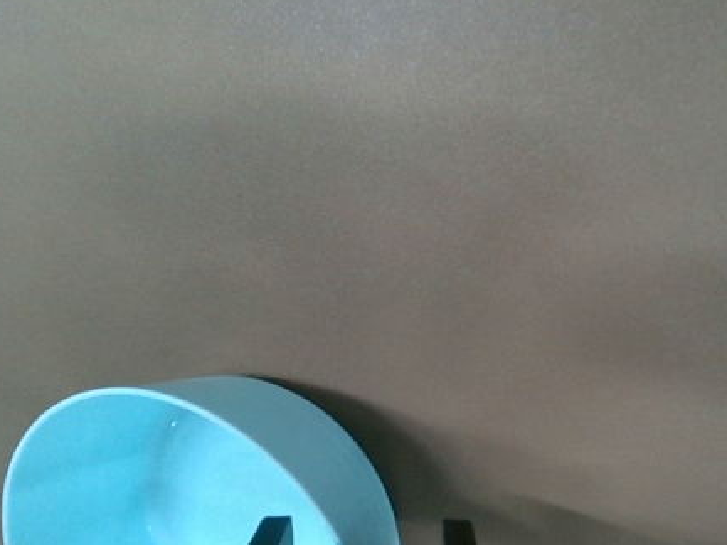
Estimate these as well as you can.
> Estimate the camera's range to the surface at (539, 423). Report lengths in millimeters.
166 mm
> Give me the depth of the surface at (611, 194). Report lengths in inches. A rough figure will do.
6 in
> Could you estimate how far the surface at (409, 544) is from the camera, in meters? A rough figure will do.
0.19 m
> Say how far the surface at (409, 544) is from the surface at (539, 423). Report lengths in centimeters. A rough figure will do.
6 cm
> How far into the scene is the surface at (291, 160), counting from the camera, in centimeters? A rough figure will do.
18 cm
